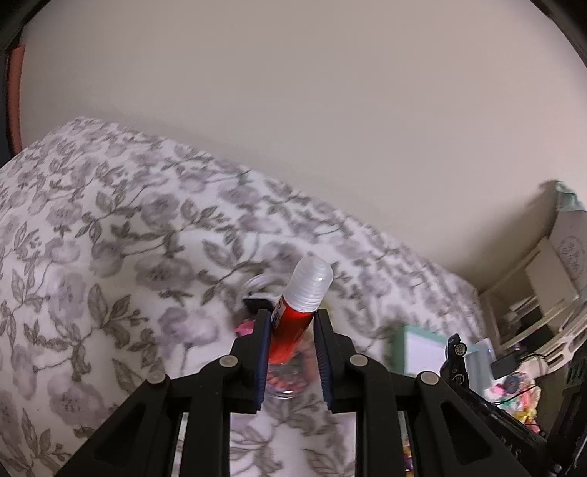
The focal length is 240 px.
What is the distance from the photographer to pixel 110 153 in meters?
0.342

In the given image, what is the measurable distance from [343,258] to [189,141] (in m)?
0.394

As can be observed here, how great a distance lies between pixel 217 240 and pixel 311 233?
0.507ft

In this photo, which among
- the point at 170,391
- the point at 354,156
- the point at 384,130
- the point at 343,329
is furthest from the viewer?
the point at 354,156

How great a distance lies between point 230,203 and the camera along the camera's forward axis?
36.7 centimetres

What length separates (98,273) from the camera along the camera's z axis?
0.206 metres

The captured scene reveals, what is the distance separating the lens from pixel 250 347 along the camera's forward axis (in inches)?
3.32

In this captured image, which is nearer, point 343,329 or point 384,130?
point 343,329

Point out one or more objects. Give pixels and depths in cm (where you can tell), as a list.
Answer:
- red glue bottle (296, 323): 11.0 cm
- white-strapped watch (258, 288)
- car (455, 358): 14.1 cm
- floral bedspread (98, 261): 21.5 cm

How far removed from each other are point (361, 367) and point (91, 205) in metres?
0.389

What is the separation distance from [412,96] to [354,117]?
120mm

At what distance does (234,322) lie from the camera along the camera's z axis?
0.243 meters

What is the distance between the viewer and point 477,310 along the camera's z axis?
0.461 metres

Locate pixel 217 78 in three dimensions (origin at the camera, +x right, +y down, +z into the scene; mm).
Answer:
(-145, -315, 366)

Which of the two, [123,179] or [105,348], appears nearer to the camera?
[105,348]

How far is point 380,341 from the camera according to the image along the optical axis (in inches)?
11.66

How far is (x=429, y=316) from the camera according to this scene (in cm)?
36.8

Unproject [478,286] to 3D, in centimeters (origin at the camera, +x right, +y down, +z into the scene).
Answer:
(56.6, 13.3, 54.7)
